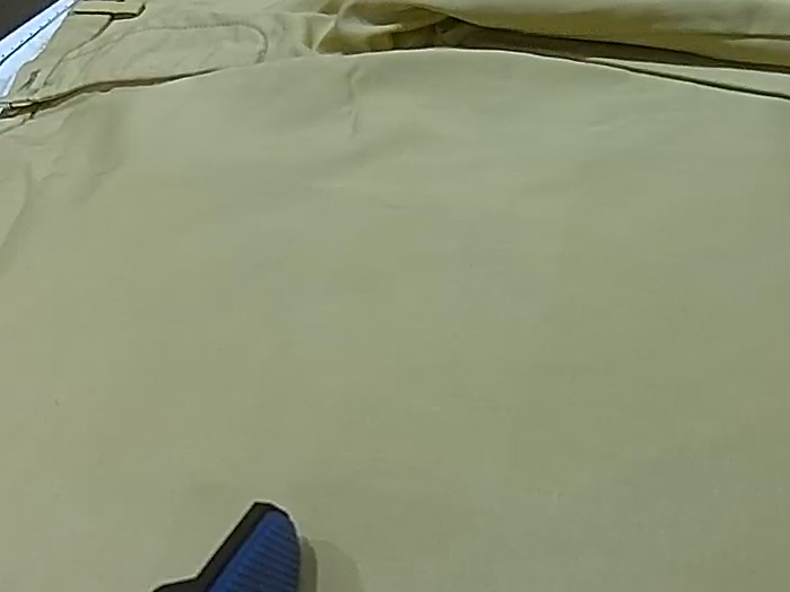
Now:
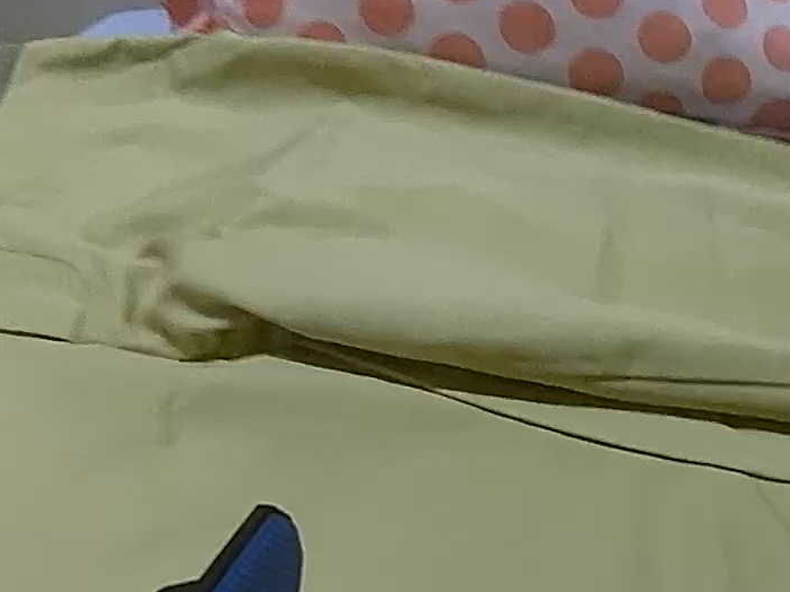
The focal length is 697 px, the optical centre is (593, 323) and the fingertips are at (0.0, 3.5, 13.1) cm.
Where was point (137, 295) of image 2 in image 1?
[315, 32]
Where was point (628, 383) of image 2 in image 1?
[750, 41]
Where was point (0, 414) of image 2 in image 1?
[188, 116]
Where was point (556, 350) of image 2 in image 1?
[686, 9]
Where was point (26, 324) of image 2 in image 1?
[212, 65]
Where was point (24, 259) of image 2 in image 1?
[204, 29]
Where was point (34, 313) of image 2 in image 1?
[218, 57]
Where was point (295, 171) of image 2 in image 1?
out of view
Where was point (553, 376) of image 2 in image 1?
[684, 37]
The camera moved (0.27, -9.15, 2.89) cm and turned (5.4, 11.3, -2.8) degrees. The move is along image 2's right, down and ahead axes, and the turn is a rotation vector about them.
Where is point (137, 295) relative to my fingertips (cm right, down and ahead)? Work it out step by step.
In image 1: (315, 32)
Lens distortion: too large to triangulate
Estimated depth: about 20.0 cm
Right of the camera: about -15.6 cm
Down from the camera: about -1.0 cm
From the fingertips = (right, down, depth) - fingertips = (-15.6, -1.0, 20.0) - (0.0, 3.5, 13.1) = (-15.6, -4.5, 6.9) cm
Is that point where the fingertips would close? no
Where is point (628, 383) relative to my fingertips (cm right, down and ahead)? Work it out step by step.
In image 1: (750, 41)
Lens distortion: too large to triangulate
Estimated depth: about 20.7 cm
Right of the camera = (x - centre x) * depth / focal length = (628 - 593) * 20.7 / 697 = 1.0 cm
Down from the camera = (y - centre y) * depth / focal length = (383 - 323) * 20.7 / 697 = 1.8 cm
From the fingertips = (right, down, depth) - fingertips = (1.0, 1.8, 20.7) - (0.0, 3.5, 13.1) = (1.0, -1.7, 7.6) cm
Is that point where the fingertips would close? no
